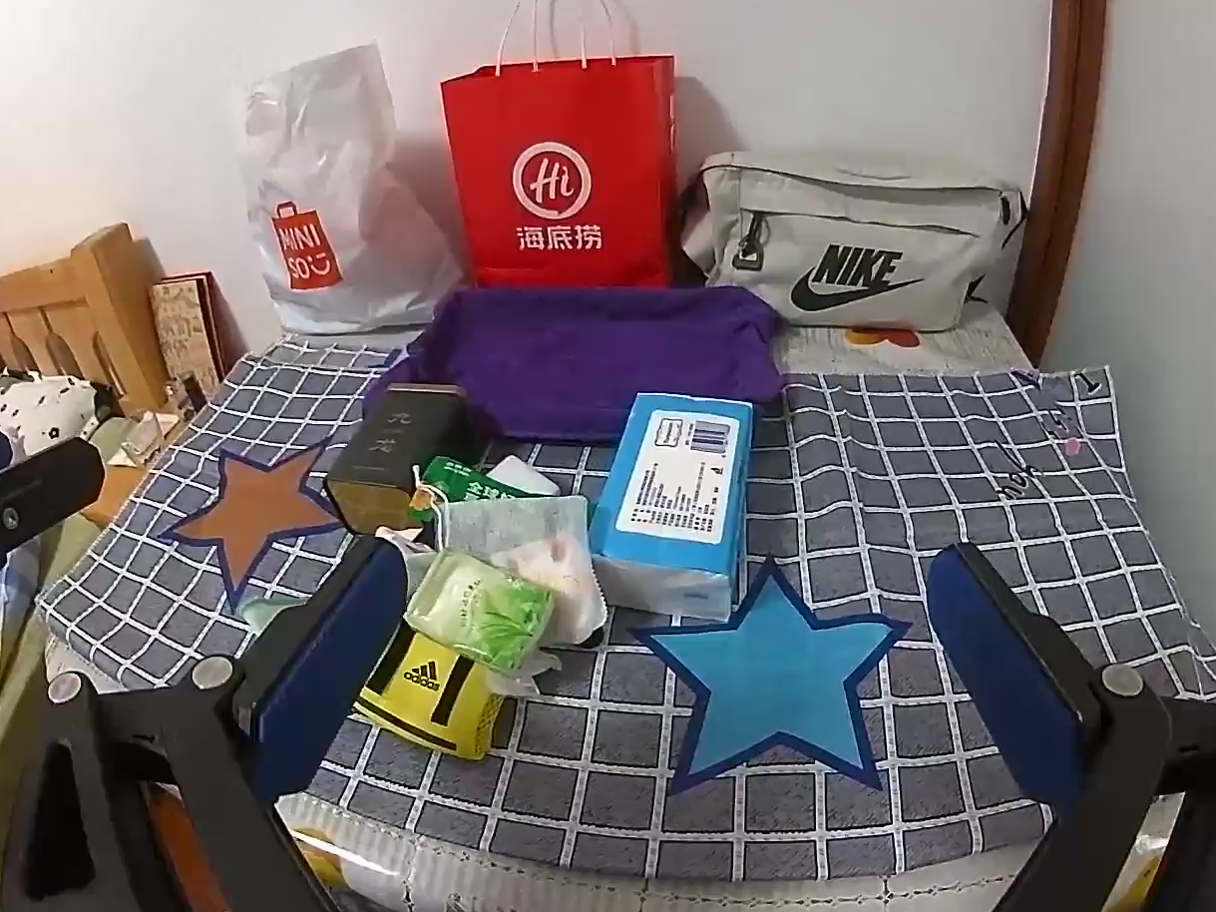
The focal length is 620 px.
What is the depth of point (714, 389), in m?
0.553
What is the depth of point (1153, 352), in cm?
50.5
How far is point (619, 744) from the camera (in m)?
0.299
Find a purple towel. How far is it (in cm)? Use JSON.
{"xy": [547, 361], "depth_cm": 61.1}
